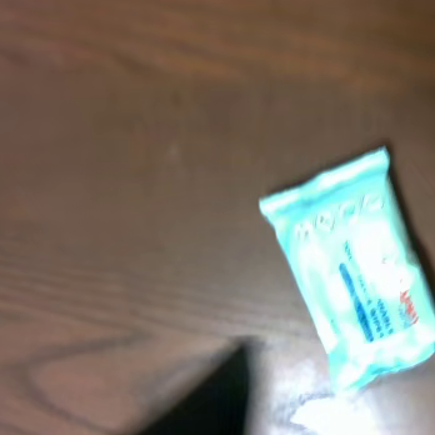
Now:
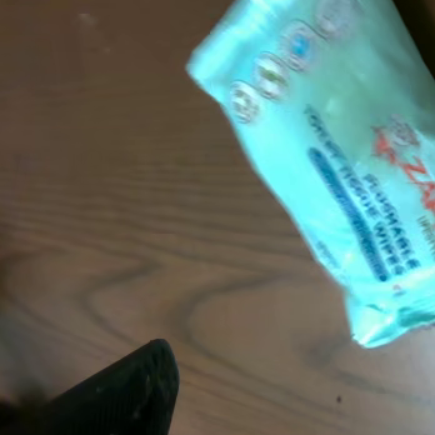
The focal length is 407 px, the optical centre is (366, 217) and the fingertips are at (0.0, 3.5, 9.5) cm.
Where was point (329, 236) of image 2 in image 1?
[339, 314]
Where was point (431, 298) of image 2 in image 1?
[390, 357]
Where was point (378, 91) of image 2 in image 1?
[388, 241]
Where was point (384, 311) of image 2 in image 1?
[358, 365]
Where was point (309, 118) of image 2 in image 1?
[345, 247]
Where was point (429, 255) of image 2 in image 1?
[401, 326]
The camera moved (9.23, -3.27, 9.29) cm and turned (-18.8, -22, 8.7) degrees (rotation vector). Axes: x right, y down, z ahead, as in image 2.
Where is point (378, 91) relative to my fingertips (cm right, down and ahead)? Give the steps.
In image 1: (388, 241)
Lens distortion: small
With the camera's turn undone = (388, 241) rotated by (18.8, 22, -8.7) degrees = (555, 81)
Parallax in x = 555 - 378 = 177 px
Pixels from centre = 555 - 366 = 189 px
Depth = (focal length × move right - pixels from centre × move ahead) / parallax = (407 × 9.23 - 189 × 9.29) / 177 = (3756.61 - 1755.81) / 177 = 2000.8 / 177 = 11.3 cm
Right of the camera = (x - centre x) × depth / focal length = (378 - 366) × 11.3 / 407 = 0.3 cm
Down from the camera = (y - centre y) × depth / focal length = (91 - 217) × 11.3 / 407 = -3.5 cm
Offset = (right, down, depth) - fingertips = (0.3, -3.5, 11.3) - (0.0, 3.5, 9.5) = (0.3, -7.0, 1.8) cm
Between the fingers? no
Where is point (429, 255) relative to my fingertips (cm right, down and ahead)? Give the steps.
In image 1: (401, 326)
Lens distortion: small
With the camera's turn undone = (401, 326) rotated by (18.8, 22, -8.7) degrees = (577, 174)
Parallax in x = 577 - 429 = 148 px
Pixels from centre = 577 - 366 = 211 px
Depth = (focal length × move right - pixels from centre × move ahead) / parallax = (407 × 9.23 - 211 × 9.29) / 148 = (3756.61 - 1960.19) / 148 = 1796.42 / 148 = 12.1 cm
Right of the camera = (x - centre x) × depth / focal length = (429 - 366) × 12.1 / 407 = 1.9 cm
Down from the camera = (y - centre y) × depth / focal length = (255 - 217) × 12.1 / 407 = 1.1 cm
Offset = (right, down, depth) - fingertips = (1.9, 1.1, 12.1) - (0.0, 3.5, 9.5) = (1.9, -2.4, 2.6) cm
Between the fingers? no
